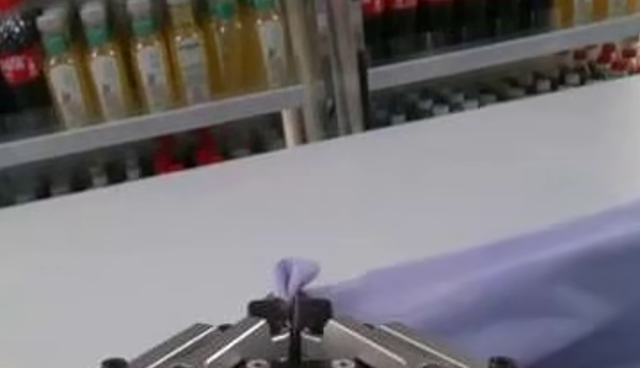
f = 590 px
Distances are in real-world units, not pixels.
spatial distance the spot at pixel (175, 301) to the spot at pixel (40, 155): 29 inches
the spot at pixel (445, 91) depth (from camera): 53 inches
Distance (the spot at pixel (187, 144), the spot at pixel (155, 310)): 36 inches
depth reading for the spot at pixel (482, 32): 45 inches
